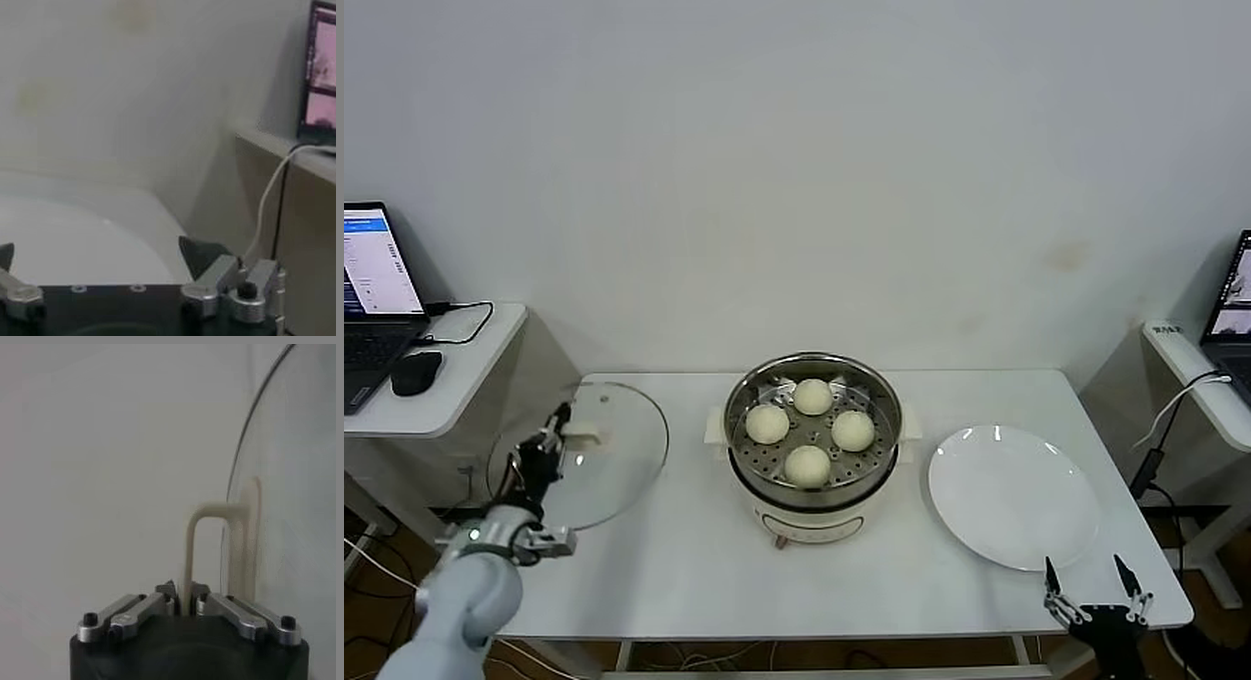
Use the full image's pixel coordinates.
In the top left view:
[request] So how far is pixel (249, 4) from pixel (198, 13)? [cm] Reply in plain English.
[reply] Pixel (198, 13) lies at a distance from pixel (249, 4) of about 10 cm.
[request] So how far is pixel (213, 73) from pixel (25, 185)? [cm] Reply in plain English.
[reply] Pixel (25, 185) lies at a distance from pixel (213, 73) of about 41 cm.
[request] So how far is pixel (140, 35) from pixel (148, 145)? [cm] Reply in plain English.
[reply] Pixel (148, 145) lies at a distance from pixel (140, 35) of about 21 cm.
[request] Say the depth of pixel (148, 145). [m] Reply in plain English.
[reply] From the viewpoint of this photo, pixel (148, 145) is 0.80 m away.
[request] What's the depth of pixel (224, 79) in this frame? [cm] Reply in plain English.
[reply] The estimated depth of pixel (224, 79) from the camera is 81 cm.
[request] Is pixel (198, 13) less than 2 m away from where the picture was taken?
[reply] yep
